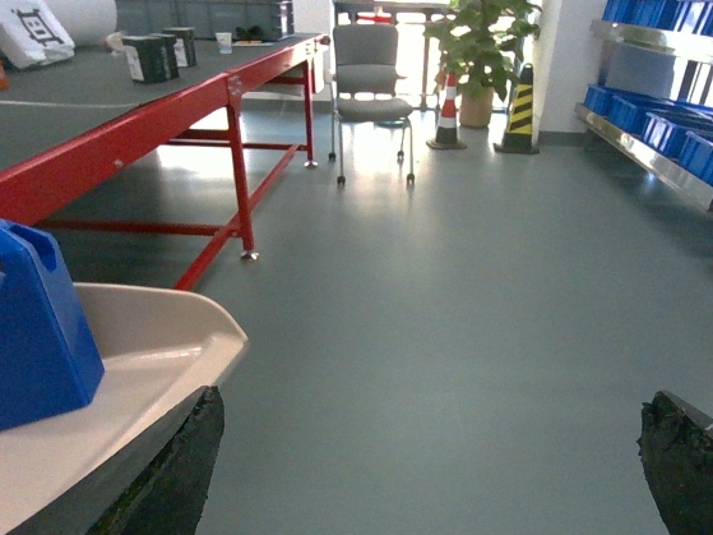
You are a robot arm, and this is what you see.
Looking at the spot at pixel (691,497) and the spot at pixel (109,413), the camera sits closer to the spot at pixel (691,497).
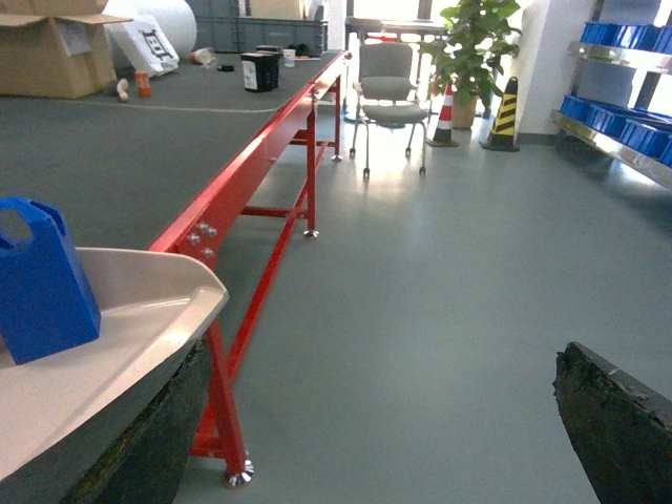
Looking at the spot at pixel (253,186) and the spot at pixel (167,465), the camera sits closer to the spot at pixel (167,465).
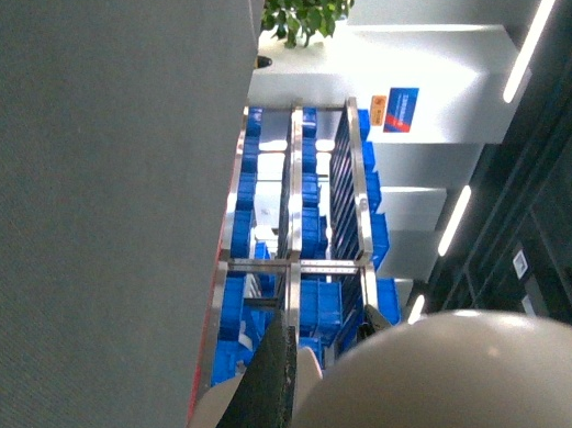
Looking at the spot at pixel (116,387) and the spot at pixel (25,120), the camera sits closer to the spot at pixel (25,120).
